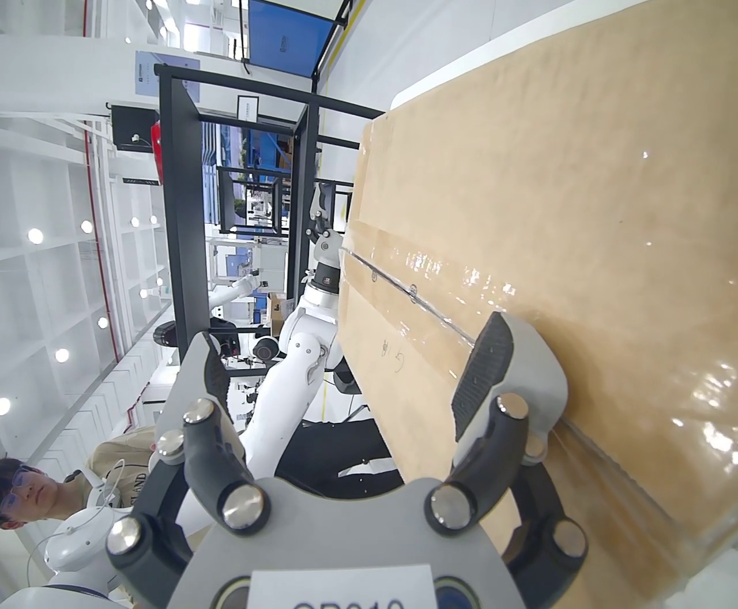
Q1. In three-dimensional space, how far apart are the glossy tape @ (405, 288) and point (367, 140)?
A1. 6.0 in.

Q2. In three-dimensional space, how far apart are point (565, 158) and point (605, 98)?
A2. 0.8 in.

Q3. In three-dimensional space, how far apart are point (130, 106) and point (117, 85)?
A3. 7.1 in.

